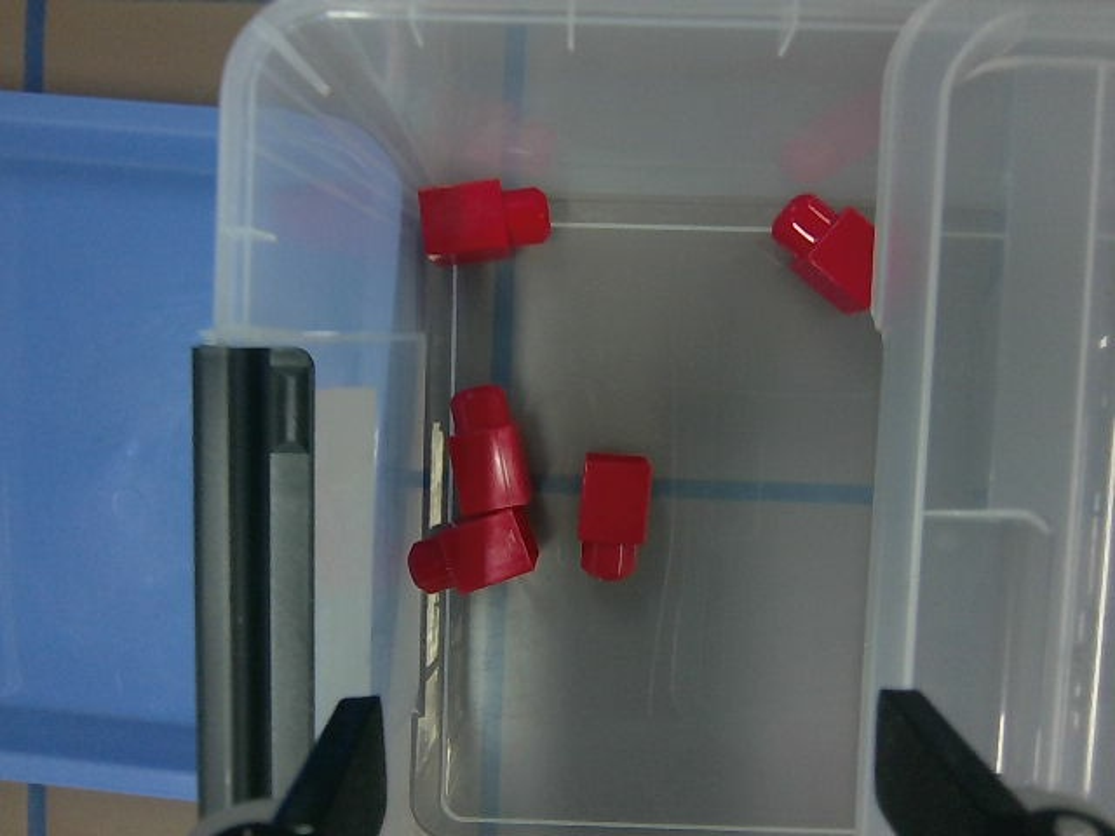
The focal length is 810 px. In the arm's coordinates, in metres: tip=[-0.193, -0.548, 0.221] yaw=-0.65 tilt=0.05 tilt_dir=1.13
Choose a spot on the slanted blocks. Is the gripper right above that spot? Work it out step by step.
Slanted blocks: pixel (479, 505)
Spot straight below the gripper: (598, 521)
Error right in the picture: about -0.054 m
Error up in the picture: about 0.008 m
Picture right, in the arm's axes = (cos(yaw), sin(yaw)) = (cos(-0.65), sin(-0.65)) = (0.796, -0.605)
Picture up, in the arm's axes = (-sin(yaw), cos(yaw)) = (0.605, 0.796)
Move = error right * picture right + error up * picture up = -0.054 * (0.796, -0.605) + 0.008 * (0.605, 0.796) = (-0.038, 0.039) m
Goal = tip + move = (-0.193, -0.548) + (-0.038, 0.039) = (-0.231, -0.509) m
Distance to move = sqrt((-0.038)^2 + 0.039^2) = 0.054 m
Lined up (within 0.02 m)? 0.054 >= 0.02, so no
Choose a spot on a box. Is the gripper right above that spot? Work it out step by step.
Box: pixel (323, 79)
Spot straight below the gripper: (598, 521)
Error right in the picture: about -0.085 m
Error up in the picture: about 0.159 m
Picture right, in the arm's axes = (cos(yaw), sin(yaw)) = (cos(-0.65), sin(-0.65)) = (0.796, -0.605)
Picture up, in the arm's axes = (-sin(yaw), cos(yaw)) = (0.605, 0.796)
Move = error right * picture right + error up * picture up = -0.085 * (0.796, -0.605) + 0.159 * (0.605, 0.796) = (0.029, 0.178) m
Goal = tip + move = (-0.193, -0.548) + (0.029, 0.178) = (-0.164, -0.370) m
Distance to move = sqrt(0.029^2 + 0.178^2) = 0.180 m
Lined up (within 0.02 m)? 0.180 >= 0.02, so no
